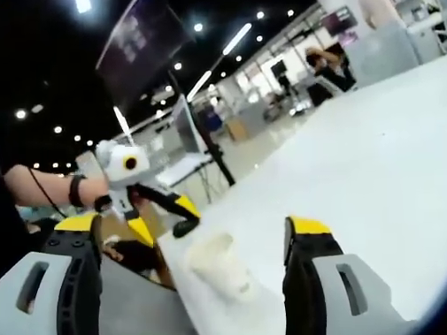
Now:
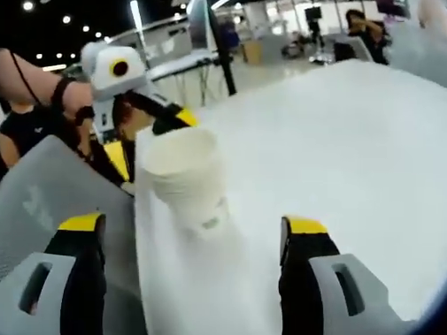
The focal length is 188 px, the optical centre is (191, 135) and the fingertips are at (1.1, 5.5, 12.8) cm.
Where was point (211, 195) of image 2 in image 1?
[238, 267]
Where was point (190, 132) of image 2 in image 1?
[209, 237]
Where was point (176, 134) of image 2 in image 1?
[197, 239]
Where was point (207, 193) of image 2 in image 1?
[235, 267]
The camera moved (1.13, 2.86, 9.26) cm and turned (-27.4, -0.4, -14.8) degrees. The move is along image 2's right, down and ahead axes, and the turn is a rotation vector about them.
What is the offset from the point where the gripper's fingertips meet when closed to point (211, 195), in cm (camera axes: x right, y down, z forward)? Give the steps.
Same point in image 1: (238, 267)
Lens distortion: too large to triangulate
Estimated depth ≈ 15.4 cm
Right of the camera ≈ 1.7 cm
Down from the camera ≈ 5.1 cm
Offset = (right, down, depth) − fingertips = (1.7, 5.1, 15.4) − (1.1, 5.5, 12.8) = (0.6, -0.4, 2.6) cm
If I closed now, would that point be between the fingertips? no
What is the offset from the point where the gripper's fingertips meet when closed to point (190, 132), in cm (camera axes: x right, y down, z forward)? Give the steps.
Same point in image 1: (209, 237)
Lens distortion: too large to triangulate
Estimated depth ≈ 18.0 cm
Right of the camera = (x − centre x) × depth ÷ focal length = (190 − 191) × 18.0 ÷ 188 = -0.1 cm
Down from the camera = (y − centre y) × depth ÷ focal length = (132 − 135) × 18.0 ÷ 188 = -0.3 cm
Offset = (right, down, depth) − fingertips = (-0.1, -0.3, 18.0) − (1.1, 5.5, 12.8) = (-1.2, -5.8, 5.2) cm
If I closed now, would that point be between the fingertips? no
